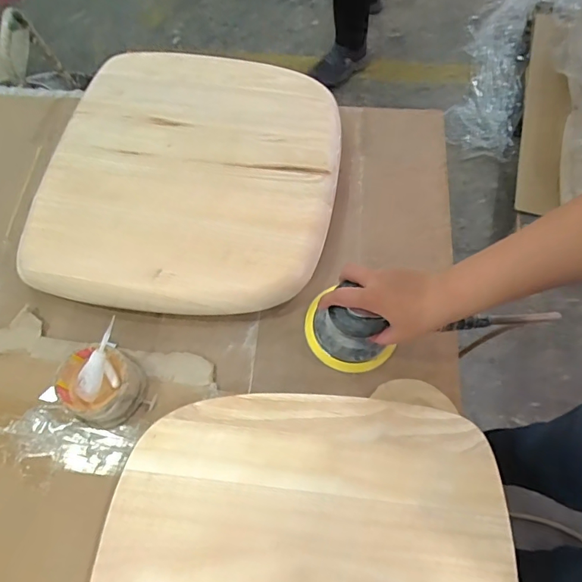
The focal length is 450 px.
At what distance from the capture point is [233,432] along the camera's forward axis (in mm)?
499

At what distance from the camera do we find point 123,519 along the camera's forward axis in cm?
47.1

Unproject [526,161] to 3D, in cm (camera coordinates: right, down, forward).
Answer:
(68.4, -37.6, 130.1)

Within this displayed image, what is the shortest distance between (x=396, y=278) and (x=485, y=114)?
4.290ft

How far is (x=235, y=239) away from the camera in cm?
58.2

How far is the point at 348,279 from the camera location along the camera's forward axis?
0.519 m

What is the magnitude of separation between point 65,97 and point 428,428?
775 mm

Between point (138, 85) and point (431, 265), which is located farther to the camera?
point (138, 85)

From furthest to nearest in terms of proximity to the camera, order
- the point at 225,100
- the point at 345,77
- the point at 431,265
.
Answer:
the point at 345,77
the point at 225,100
the point at 431,265

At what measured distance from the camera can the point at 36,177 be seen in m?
0.714

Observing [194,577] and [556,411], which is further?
[556,411]

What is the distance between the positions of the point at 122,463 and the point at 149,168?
388 mm

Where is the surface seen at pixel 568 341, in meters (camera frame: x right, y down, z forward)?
(0.772, 0.142, 1.247)

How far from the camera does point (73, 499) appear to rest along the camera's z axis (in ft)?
1.671

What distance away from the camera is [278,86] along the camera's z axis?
0.671 m

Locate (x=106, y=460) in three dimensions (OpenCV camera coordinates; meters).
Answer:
(-0.216, 0.198, 0.523)

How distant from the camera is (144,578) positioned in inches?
17.58

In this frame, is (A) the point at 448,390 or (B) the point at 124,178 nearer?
(A) the point at 448,390

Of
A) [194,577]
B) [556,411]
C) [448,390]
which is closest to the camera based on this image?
[194,577]

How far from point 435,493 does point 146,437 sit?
0.321 m

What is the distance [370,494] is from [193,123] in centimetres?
54.8

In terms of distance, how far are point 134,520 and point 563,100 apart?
1.555 meters

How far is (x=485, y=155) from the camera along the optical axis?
57.54 inches
